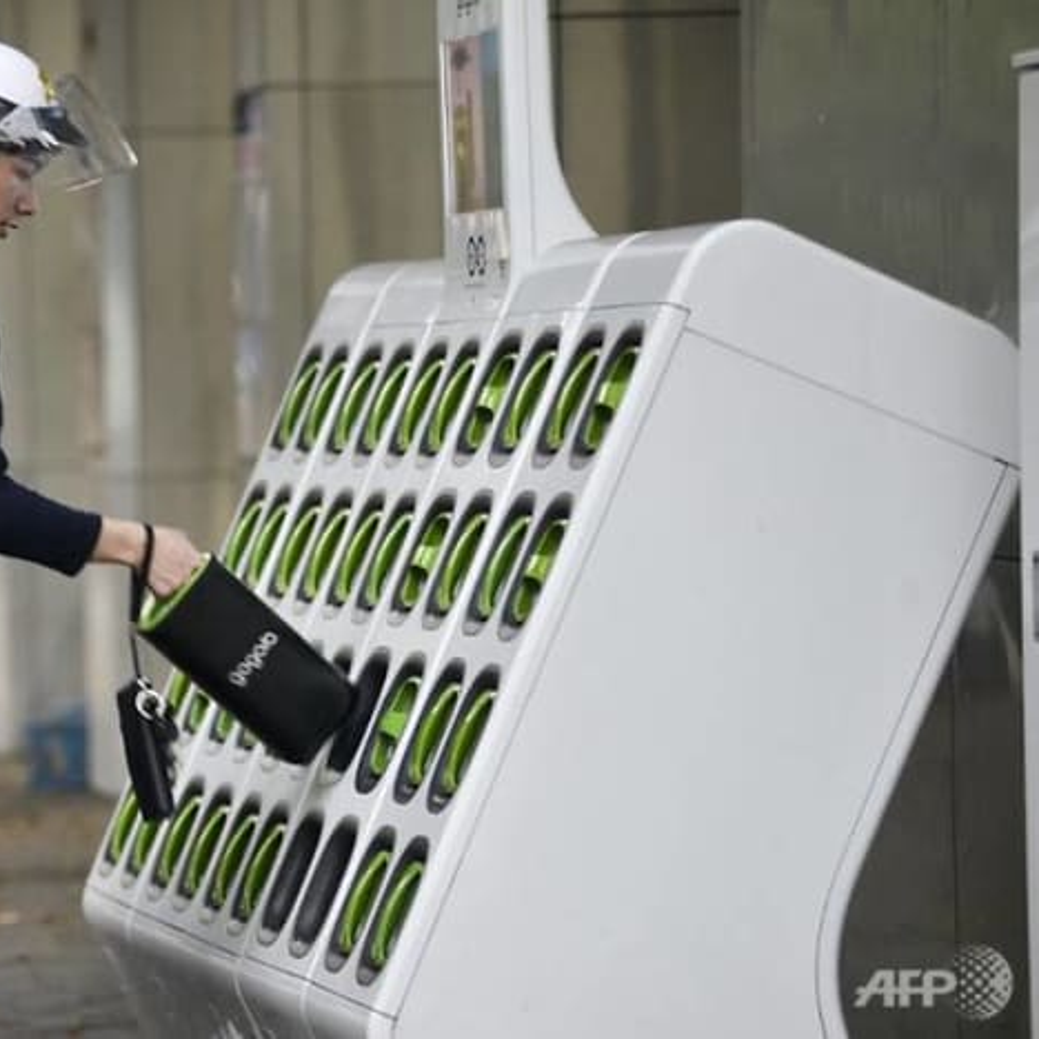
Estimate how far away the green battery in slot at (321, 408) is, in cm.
1115.2
